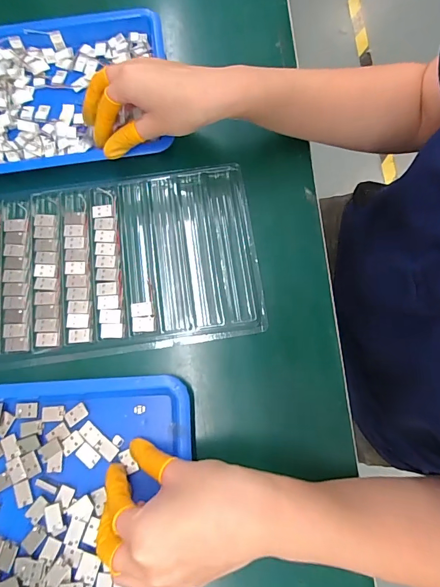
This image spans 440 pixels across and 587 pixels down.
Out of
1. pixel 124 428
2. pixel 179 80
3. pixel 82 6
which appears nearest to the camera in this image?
pixel 179 80

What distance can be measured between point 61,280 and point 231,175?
189mm

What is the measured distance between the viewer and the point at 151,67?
0.948ft

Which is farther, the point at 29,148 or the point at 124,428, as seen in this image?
the point at 29,148

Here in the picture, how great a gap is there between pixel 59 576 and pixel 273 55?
509 millimetres

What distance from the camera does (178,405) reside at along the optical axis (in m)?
0.305

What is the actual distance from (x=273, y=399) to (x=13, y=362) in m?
0.226

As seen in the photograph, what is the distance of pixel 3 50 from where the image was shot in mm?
371

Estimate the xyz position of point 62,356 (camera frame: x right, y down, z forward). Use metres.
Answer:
(-0.137, 0.054, 0.332)

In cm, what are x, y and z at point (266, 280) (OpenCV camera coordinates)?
(4.2, -1.3, 34.8)

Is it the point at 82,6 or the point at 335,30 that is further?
the point at 335,30

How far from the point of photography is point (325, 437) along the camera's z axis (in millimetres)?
325

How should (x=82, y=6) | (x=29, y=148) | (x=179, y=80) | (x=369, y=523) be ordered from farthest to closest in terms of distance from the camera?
(x=82, y=6) → (x=29, y=148) → (x=179, y=80) → (x=369, y=523)

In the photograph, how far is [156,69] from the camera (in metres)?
0.290

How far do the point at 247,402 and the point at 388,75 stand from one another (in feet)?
1.046

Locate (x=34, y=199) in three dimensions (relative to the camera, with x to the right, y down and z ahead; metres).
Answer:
(-0.179, -0.091, 0.355)

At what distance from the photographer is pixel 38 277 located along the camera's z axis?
0.339m

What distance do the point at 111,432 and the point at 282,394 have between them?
14.6cm

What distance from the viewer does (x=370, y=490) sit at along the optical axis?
282 mm

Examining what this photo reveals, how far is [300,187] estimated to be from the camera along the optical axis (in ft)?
1.218

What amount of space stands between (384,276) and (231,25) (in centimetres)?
32.4

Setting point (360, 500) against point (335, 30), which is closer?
point (360, 500)

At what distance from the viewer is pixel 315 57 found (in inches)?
52.18
